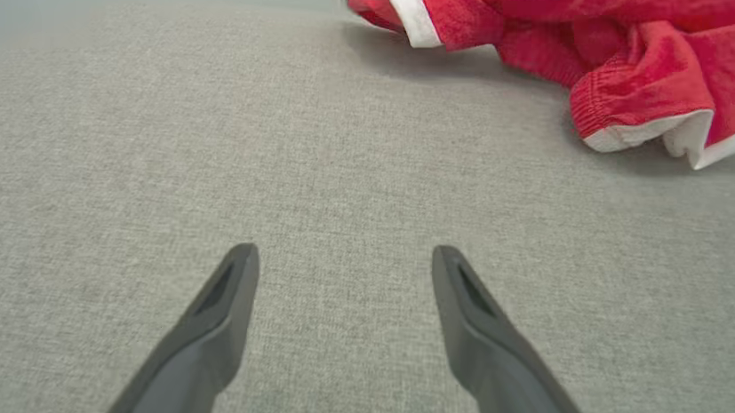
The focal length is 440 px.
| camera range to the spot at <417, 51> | 13.0 inches |
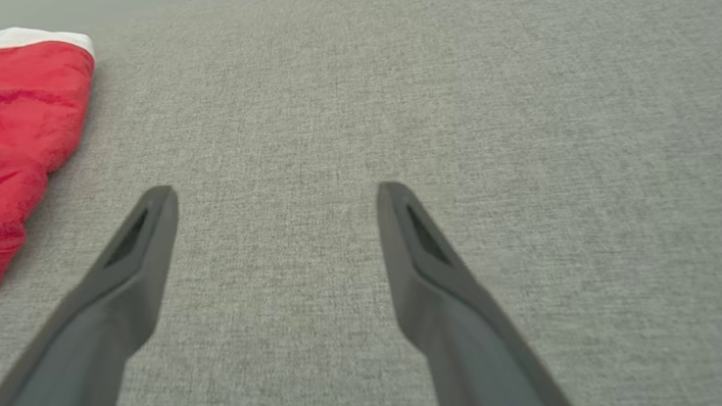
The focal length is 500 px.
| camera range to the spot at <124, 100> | 10.4 inches |
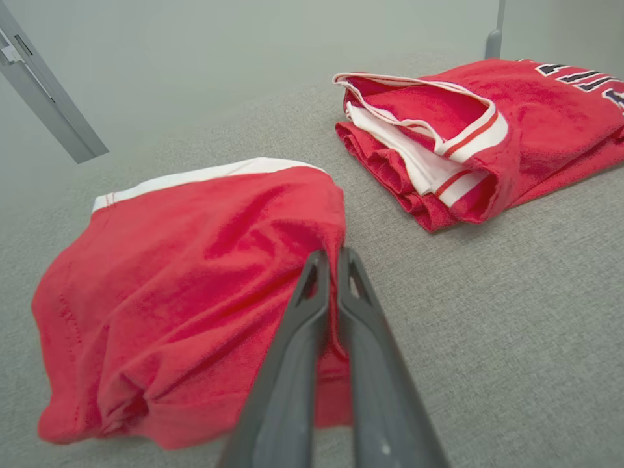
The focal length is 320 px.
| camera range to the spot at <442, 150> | 6.9 inches |
